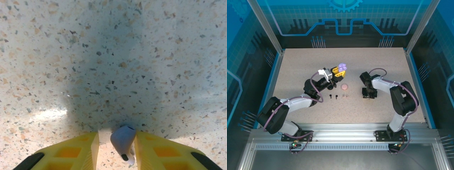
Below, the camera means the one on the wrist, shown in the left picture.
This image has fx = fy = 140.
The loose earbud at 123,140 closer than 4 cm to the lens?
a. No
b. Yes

a

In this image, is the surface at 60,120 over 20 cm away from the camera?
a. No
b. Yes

a

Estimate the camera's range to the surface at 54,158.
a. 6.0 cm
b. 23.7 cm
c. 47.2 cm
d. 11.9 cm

a

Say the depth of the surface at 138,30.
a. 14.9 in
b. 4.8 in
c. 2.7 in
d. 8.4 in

c

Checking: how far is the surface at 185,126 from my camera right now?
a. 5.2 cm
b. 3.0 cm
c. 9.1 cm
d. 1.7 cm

c

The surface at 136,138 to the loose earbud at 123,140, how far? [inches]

0.3 in

